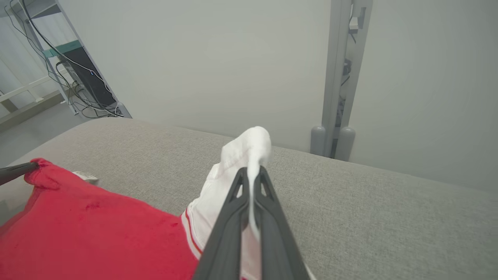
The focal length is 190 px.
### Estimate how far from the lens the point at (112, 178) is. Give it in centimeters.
Roughly 29cm.

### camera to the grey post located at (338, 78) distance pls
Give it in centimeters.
Roughly 43cm.

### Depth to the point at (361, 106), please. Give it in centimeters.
Roughly 45cm.

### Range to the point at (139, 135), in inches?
Roughly 16in.

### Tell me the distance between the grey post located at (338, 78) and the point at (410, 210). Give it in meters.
Roughly 0.34m.

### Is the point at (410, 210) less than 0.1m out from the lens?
No.

